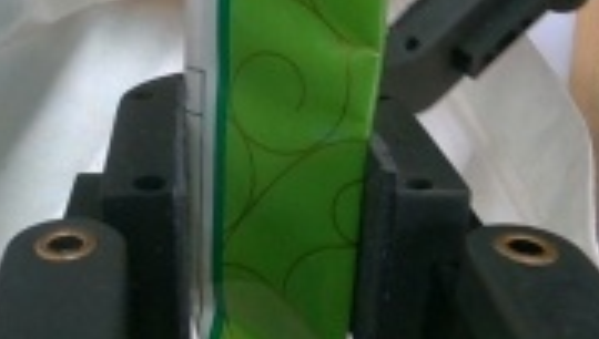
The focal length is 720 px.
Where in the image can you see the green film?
[301,8]

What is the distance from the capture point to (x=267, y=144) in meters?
0.091

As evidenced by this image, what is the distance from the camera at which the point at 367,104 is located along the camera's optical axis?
9.0 cm

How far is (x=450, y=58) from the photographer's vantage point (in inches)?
5.89

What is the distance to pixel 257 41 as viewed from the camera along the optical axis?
88 mm

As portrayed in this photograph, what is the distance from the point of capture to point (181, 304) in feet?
0.277

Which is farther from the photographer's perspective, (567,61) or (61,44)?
(567,61)

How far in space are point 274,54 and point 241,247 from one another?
25mm

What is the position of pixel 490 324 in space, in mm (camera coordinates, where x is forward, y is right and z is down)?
(73, 18, 15)

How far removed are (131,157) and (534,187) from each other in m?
0.161

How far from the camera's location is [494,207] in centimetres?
22.9

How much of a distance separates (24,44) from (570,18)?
29.0 centimetres

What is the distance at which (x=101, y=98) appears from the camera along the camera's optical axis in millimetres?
273

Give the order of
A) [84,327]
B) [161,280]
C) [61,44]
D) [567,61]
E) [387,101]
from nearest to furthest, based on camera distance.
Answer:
[84,327]
[161,280]
[387,101]
[61,44]
[567,61]

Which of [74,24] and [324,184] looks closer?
[324,184]

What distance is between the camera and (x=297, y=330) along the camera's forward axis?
3.85 inches

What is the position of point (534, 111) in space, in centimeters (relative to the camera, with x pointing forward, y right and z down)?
(22.5, 6.8, -1.8)

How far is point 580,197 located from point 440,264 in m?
0.132
